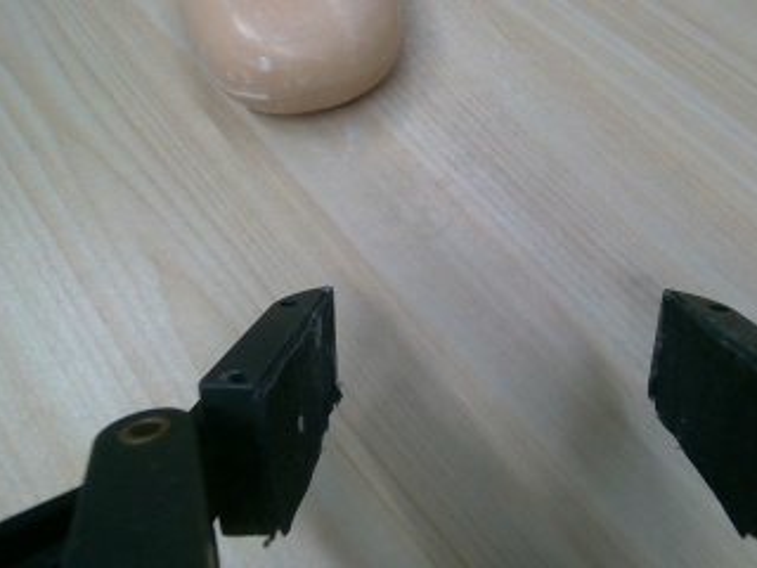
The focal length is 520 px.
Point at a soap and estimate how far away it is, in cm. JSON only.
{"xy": [289, 48], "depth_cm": 11.8}
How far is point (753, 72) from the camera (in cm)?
14.6
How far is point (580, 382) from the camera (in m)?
0.119
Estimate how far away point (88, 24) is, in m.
0.151
